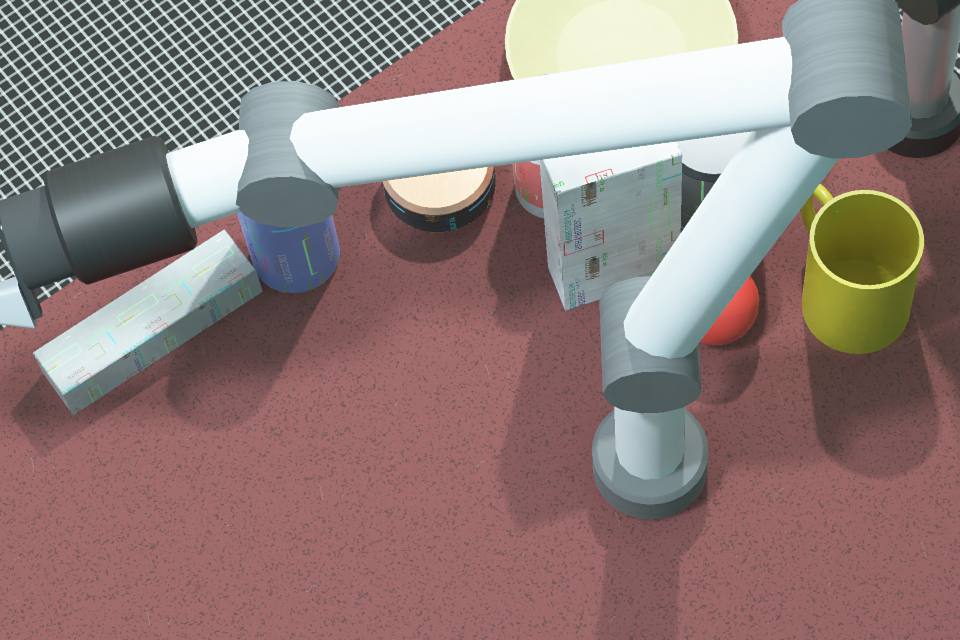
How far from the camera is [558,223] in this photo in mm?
1663

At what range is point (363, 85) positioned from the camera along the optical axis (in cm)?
187.7

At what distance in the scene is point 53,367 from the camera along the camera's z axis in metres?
1.742

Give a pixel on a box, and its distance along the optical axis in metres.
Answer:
[609,217], 1.675 metres

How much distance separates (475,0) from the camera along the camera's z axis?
2877 mm

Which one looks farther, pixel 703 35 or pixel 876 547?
pixel 703 35

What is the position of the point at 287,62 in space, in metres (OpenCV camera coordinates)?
(-0.227, -0.304, 2.854)

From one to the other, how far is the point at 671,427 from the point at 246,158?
353mm

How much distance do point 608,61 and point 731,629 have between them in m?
0.469

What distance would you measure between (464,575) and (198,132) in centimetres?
123.9

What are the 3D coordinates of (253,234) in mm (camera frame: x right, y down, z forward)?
(-162, -61, 1725)

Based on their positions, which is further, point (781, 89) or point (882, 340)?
point (882, 340)

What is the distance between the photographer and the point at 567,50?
1875 mm

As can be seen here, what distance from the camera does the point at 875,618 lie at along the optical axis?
165.4 centimetres

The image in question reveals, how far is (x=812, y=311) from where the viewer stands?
68.13 inches

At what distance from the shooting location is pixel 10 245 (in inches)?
56.72

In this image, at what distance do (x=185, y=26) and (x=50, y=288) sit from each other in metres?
0.375

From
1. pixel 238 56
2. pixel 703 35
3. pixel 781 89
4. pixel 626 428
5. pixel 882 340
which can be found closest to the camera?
pixel 781 89
